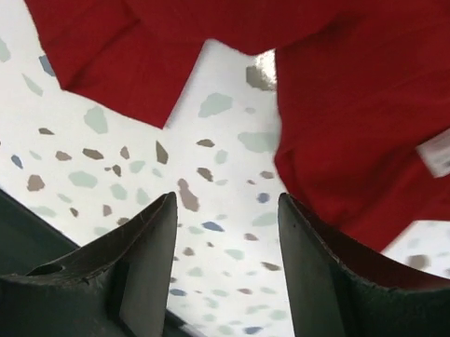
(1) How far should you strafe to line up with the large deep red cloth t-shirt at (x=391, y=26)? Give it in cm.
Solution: right 7.0 cm
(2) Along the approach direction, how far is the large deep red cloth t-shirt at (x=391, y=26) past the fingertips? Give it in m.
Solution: 0.061 m
